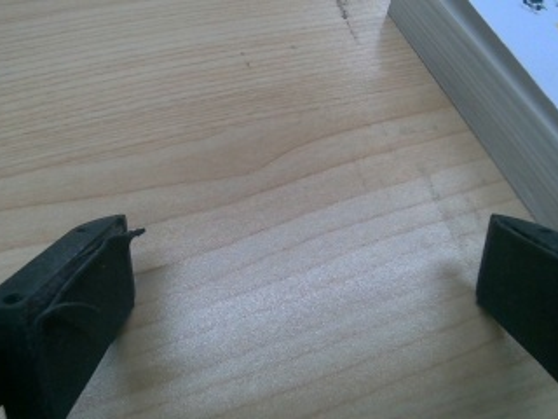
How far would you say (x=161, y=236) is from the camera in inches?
4.22

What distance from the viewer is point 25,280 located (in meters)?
0.061

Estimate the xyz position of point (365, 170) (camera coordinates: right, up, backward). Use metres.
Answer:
(0.026, 0.012, -0.118)

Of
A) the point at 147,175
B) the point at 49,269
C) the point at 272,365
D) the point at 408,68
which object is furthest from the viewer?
the point at 408,68

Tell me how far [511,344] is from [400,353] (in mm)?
28

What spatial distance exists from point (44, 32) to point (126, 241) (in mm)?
114

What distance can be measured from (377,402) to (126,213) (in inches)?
3.31

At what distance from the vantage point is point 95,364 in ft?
0.240

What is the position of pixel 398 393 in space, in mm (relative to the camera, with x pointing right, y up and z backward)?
(28, -44, -91)

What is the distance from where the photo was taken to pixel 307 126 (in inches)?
4.93

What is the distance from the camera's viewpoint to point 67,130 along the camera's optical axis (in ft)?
0.405

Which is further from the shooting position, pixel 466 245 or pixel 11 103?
pixel 11 103

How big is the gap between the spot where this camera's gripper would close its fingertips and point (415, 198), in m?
0.037

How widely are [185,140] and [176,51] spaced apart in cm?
4.2

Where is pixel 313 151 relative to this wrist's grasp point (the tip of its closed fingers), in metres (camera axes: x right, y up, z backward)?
(0.006, 0.026, -0.007)

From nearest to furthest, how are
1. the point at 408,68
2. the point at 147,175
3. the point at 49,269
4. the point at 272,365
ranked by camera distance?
the point at 49,269, the point at 272,365, the point at 147,175, the point at 408,68

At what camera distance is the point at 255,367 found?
0.093m

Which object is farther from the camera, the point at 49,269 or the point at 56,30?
the point at 56,30

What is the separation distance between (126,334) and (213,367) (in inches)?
0.95

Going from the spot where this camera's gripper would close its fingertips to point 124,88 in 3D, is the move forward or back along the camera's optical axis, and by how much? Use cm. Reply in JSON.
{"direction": "forward", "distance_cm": 1.8}

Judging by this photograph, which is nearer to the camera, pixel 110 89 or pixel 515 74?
pixel 515 74

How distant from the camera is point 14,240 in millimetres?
106

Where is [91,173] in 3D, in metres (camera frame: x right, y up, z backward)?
(-0.059, 0.011, -0.116)

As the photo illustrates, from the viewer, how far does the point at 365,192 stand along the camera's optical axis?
0.114m

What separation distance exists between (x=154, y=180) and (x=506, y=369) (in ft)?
0.352

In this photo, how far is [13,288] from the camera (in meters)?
0.058

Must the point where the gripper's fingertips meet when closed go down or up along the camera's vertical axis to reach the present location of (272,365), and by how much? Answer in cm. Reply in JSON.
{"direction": "down", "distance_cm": 3.1}
